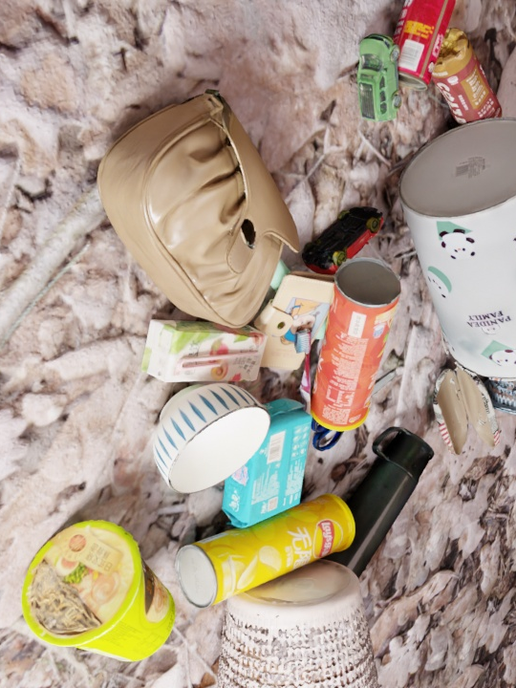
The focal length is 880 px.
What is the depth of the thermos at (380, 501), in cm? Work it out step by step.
Opposite edges: (411, 431), (338, 563)
Physical span across the view ≈ 19.9 cm
Span in the image = √((411 − 338)² + (563 − 431)²) = 151 px
Distance = focal length × physical span / span in the image = 880 × 19.9 / 151 = 116.0 cm
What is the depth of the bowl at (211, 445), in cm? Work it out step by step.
Opposite edges: (154, 432), (268, 432)
Physical span across the view ≈ 10.9 cm
Span in the image = 268 − 154 = 114 px
Distance = focal length × physical span / span in the image = 880 × 10.9 / 114 = 84.1 cm
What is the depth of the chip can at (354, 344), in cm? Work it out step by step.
Opposite edges: (373, 258), (336, 430)
Physical span across the view ≈ 19.1 cm
Span in the image = √((373 − 336)² + (430 − 258)²) = 176 px
Distance = focal length × physical span / span in the image = 880 × 19.1 / 176 = 95.5 cm
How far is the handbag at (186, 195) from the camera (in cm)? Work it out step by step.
Opposite edges: (139, 121), (258, 312)
Physical span across the view ≈ 19.7 cm
Span in the image = √((258 − 139)² + (312 − 121)²) = 225 px
Distance = focal length × physical span / span in the image = 880 × 19.7 / 225 = 77.0 cm
